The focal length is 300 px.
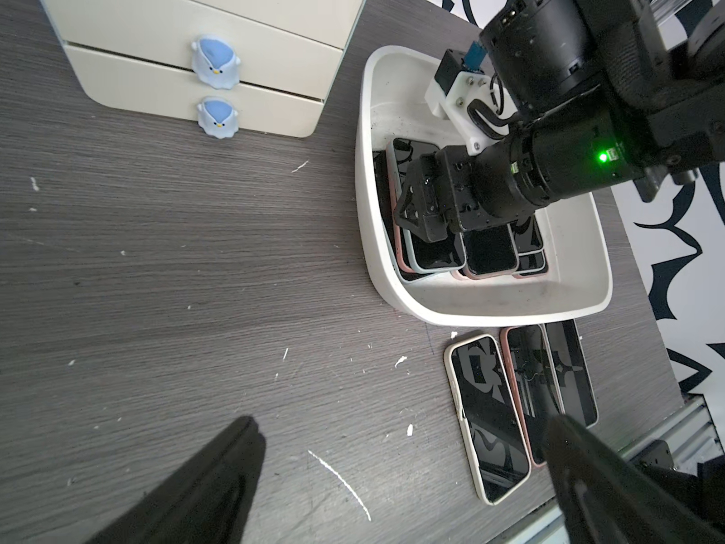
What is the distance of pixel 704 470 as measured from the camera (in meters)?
0.33

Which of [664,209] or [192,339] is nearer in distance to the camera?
[192,339]

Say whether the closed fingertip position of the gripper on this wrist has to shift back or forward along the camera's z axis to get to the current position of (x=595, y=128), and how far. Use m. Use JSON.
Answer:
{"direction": "forward", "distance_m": 0.057}

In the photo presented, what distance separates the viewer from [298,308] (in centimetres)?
28.3

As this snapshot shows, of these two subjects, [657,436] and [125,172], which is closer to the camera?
[125,172]

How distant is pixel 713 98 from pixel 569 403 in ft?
1.24

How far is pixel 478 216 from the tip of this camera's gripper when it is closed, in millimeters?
184

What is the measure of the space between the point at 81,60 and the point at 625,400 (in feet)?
2.34

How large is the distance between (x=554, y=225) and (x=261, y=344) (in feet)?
1.40

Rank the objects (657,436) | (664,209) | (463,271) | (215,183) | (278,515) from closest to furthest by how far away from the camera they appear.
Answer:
1. (278,515)
2. (215,183)
3. (463,271)
4. (657,436)
5. (664,209)

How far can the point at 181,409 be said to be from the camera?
0.772 ft

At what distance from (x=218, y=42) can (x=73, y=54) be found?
0.09 meters

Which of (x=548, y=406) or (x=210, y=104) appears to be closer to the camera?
(x=210, y=104)

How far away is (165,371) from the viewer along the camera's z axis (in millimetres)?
238

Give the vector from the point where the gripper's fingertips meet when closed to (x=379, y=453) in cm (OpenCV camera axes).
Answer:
(0.6, 10.4, 18.1)

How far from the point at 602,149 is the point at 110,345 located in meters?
0.33

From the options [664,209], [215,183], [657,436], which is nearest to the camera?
[215,183]

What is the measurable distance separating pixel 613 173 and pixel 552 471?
0.15 m

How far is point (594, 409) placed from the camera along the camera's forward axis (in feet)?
1.30

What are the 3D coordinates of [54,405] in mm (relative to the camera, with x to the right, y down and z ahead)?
(-187, 77, 214)

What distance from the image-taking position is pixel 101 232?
0.24 metres

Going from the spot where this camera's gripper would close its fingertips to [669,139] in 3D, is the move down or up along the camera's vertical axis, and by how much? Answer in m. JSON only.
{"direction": "up", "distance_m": 0.108}

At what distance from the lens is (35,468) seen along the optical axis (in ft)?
0.67

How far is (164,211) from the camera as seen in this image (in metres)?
0.26

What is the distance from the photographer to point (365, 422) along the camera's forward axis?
0.916ft

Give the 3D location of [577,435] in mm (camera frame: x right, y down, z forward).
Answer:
(59, 42, 78)

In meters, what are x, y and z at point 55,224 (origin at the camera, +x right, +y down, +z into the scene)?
(-0.209, -0.031, 0.236)
